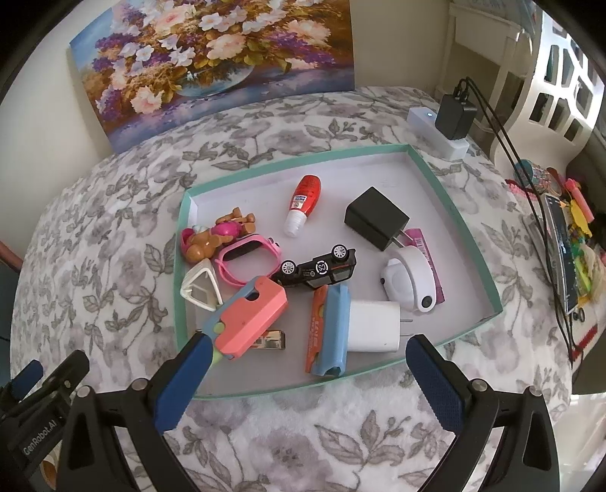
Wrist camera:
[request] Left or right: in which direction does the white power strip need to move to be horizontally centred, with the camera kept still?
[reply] Left
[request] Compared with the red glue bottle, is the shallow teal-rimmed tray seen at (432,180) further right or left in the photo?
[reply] Right
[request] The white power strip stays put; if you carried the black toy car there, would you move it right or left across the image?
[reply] Right
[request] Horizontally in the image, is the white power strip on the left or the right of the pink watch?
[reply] Right
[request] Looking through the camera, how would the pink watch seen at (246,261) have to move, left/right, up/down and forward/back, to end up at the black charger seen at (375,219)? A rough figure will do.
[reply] 12 cm to the right / 4 cm up / 2 cm back
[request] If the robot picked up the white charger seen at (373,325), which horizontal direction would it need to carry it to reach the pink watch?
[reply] Left
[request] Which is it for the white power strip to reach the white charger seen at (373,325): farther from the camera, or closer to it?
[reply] Closer
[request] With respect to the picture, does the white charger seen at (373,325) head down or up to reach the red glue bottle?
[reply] Up
